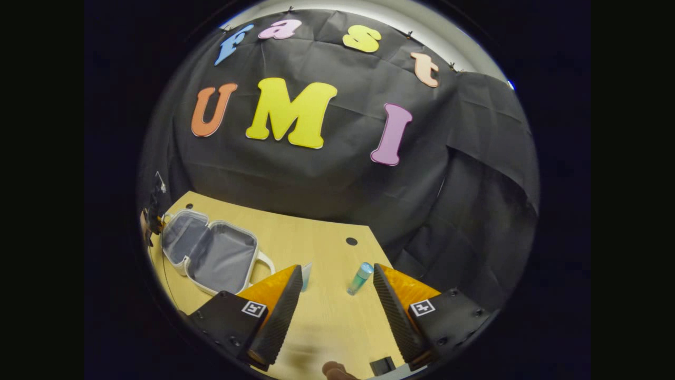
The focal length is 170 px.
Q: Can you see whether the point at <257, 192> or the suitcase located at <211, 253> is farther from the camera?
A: The point at <257, 192>.
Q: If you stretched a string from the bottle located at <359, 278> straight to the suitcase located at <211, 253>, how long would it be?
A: Approximately 0.500 meters.
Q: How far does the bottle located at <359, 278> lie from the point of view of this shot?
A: 0.385 meters, roughly.
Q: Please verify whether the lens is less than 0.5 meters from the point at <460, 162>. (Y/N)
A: N
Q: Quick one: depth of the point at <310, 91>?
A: Somewhere near 0.560 meters.
